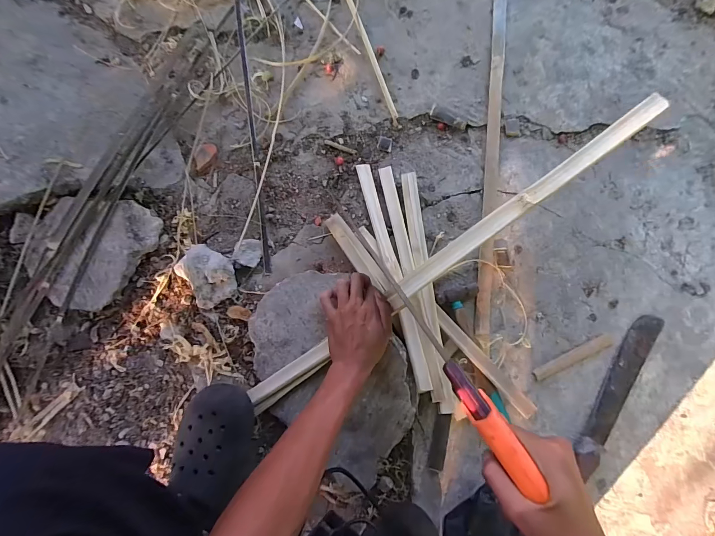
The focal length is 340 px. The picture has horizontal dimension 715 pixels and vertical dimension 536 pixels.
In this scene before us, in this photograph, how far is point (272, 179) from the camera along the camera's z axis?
654 millimetres

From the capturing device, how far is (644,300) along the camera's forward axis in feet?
2.13

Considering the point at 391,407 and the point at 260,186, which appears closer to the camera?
the point at 391,407

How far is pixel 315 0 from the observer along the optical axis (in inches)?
27.37

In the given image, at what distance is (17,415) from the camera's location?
62.3 cm

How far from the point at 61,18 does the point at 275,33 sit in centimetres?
42.9

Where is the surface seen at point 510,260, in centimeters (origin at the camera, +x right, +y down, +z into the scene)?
(28.9, -1.4, 64.5)

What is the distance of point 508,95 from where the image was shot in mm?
681

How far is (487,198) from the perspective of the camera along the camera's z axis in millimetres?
651

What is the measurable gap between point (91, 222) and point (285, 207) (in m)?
0.35

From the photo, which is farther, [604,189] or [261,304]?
[604,189]

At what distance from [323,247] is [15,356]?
1.968ft

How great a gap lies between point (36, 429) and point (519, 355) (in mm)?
900

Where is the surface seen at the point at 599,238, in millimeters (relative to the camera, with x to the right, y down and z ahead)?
(469, -58, 661)

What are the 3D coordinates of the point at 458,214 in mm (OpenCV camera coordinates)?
(192, -102, 648)

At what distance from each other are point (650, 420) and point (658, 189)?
0.44m

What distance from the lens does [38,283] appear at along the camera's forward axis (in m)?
0.62

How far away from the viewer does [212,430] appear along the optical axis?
1.735 feet

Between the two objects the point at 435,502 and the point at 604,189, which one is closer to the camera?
the point at 435,502

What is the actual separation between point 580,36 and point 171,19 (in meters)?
0.82

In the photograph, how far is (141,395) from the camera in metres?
0.63
